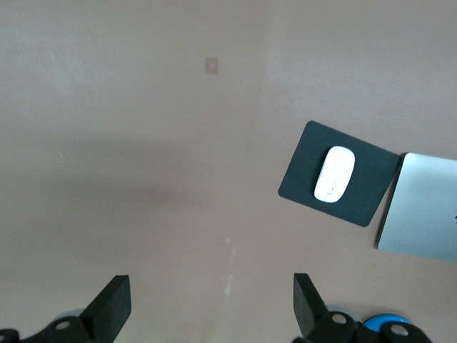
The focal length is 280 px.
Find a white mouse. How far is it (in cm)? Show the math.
Location: (335, 174)
Opposite edges: (325, 201), (345, 147)
Size in pixels = √((345 - 325)² + (201 - 147)²) = 58 px
Actual size ≈ 11.3 cm
Distance = focal length · actual size / size in pixels = 280 · 11.3 / 58 = 54.6 cm
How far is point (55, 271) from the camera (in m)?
0.608
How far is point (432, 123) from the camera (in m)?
0.535
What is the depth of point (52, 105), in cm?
53.1
